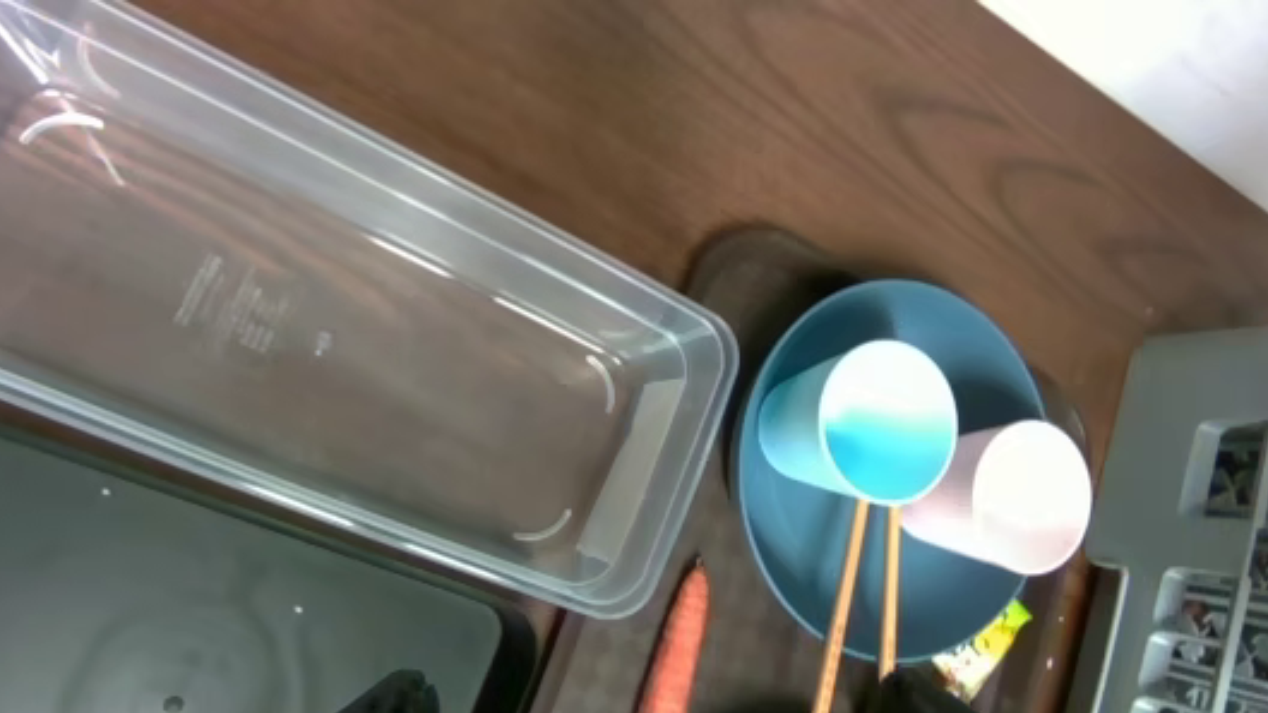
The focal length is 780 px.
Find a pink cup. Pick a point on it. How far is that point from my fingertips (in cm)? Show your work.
Where the fingertips would meet: pixel (641, 710), depth ≈ 9.5 cm
Pink cup: pixel (1005, 514), depth ≈ 40.6 cm
Ahead = object depth - fingertip depth = 40.6 - 9.5 = 31.1 cm
Right of the fingertips ≈ 18.7 cm
Down from the fingertips ≈ 0.9 cm
Distance = sqrt(ahead^2 + right^2 + down^2) = sqrt(31.1^2 + 18.7^2 + 0.9^2) = 36.3 cm
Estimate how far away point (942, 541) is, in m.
0.421
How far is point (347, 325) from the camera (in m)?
0.367
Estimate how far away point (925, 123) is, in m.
0.494
